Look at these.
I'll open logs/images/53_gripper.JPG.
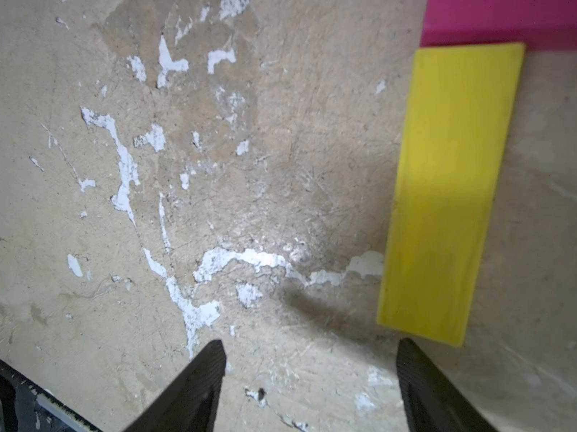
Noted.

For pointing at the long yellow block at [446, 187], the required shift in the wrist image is up.
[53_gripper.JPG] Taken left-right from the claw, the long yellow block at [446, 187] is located 4.4 cm to the right.
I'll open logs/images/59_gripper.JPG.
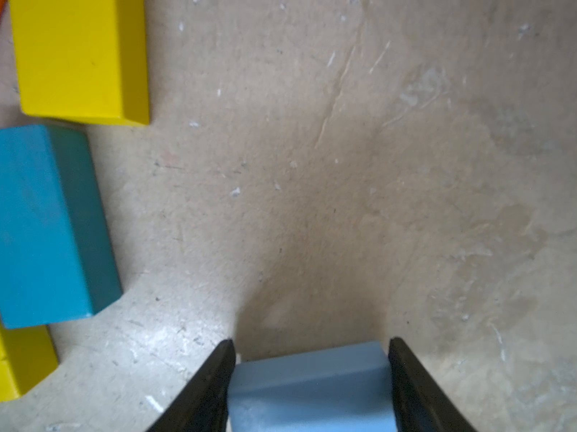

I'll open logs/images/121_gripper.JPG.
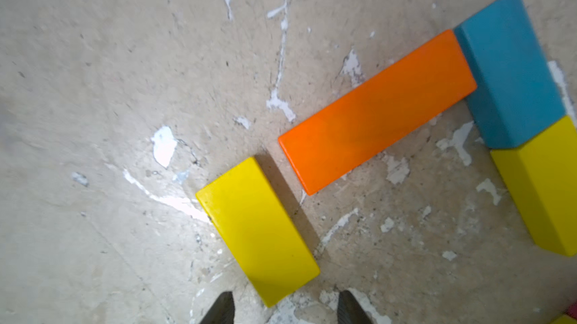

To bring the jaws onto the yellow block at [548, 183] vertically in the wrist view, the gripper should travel 3.6 cm up.
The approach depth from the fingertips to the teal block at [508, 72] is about 4.9 cm.
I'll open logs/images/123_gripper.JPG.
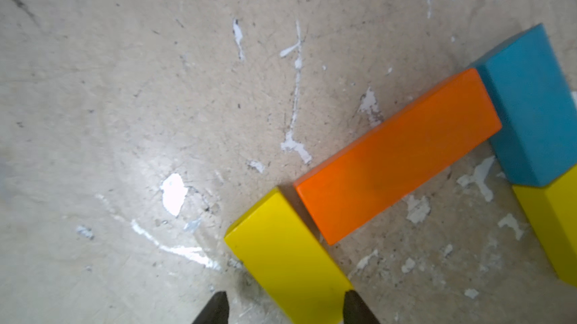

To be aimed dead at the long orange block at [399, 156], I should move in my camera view up.
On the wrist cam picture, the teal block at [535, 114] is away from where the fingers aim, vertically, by 6.6 cm up.
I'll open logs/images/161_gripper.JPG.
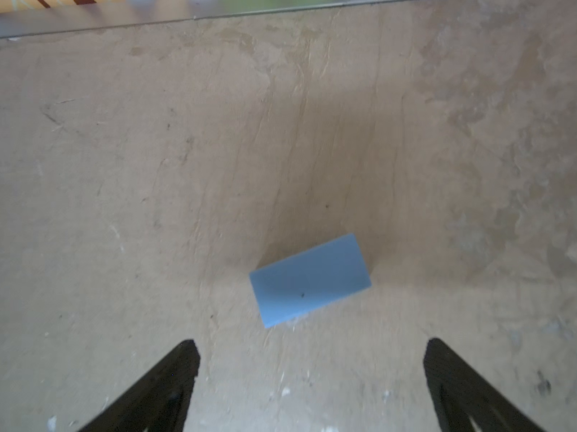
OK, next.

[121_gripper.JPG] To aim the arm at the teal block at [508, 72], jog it 10.0 cm to the right and 8.1 cm up.
